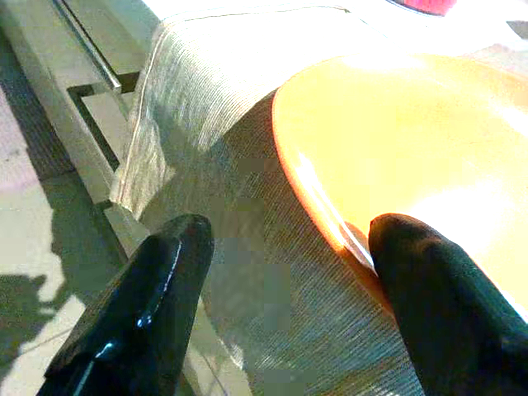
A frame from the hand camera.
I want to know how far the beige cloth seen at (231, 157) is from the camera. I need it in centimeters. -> 16.8 cm
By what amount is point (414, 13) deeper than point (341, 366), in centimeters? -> 21.0 cm
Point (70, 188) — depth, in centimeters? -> 88.0 cm
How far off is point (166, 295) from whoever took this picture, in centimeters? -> 6.6 cm
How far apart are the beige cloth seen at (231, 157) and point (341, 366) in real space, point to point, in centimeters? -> 10.6 cm
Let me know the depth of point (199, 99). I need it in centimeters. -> 17.9 cm
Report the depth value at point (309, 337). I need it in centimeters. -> 14.7 cm
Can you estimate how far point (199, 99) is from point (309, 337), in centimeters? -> 13.0 cm
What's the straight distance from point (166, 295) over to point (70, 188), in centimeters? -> 95.6 cm
